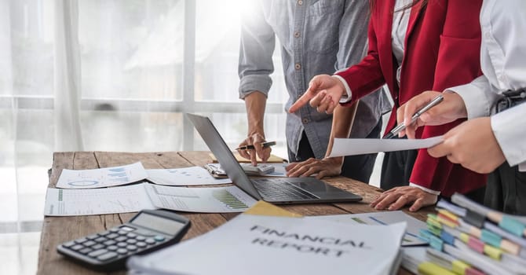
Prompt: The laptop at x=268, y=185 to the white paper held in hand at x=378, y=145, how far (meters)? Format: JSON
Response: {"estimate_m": 0.428}

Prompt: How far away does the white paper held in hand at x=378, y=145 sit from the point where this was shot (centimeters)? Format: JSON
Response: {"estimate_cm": 128.4}

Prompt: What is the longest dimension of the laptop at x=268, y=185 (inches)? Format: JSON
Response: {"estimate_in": 16.2}

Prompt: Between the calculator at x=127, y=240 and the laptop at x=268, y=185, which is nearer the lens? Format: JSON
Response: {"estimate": "calculator"}

